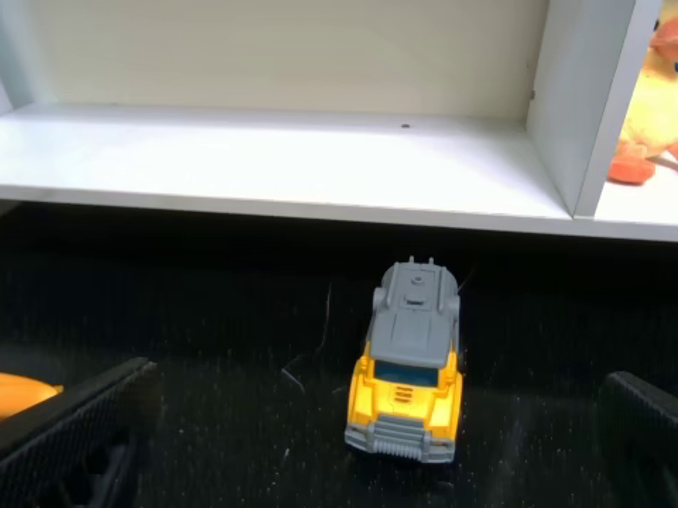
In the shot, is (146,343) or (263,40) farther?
(263,40)

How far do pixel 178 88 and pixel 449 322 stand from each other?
390 millimetres

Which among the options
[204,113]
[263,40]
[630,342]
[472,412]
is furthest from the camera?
[204,113]

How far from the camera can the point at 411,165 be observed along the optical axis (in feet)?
1.145

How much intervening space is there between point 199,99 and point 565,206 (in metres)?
0.374

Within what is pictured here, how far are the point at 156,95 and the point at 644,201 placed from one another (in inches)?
18.18

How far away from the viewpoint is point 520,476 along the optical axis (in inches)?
9.22

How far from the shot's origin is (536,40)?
0.399m

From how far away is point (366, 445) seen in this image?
0.753 feet

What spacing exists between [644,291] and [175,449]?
35.8 centimetres

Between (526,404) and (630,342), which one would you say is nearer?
(526,404)

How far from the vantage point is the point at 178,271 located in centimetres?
39.6

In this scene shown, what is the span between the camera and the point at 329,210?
0.304 meters

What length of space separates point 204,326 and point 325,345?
9.2 centimetres

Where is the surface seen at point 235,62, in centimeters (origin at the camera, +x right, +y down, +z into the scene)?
(-10.2, -19.0, 45.6)

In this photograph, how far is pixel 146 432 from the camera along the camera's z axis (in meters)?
0.095

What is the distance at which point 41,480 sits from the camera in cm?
6.7

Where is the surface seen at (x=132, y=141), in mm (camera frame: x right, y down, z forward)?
(-180, -98, 404)

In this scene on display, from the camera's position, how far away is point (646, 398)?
3.21 inches

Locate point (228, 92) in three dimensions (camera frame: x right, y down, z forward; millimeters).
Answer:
(-114, -167, 475)

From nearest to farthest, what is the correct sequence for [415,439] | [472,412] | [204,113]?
[415,439]
[472,412]
[204,113]

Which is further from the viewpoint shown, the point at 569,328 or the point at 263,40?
the point at 263,40

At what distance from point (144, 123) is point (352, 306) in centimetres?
27.4
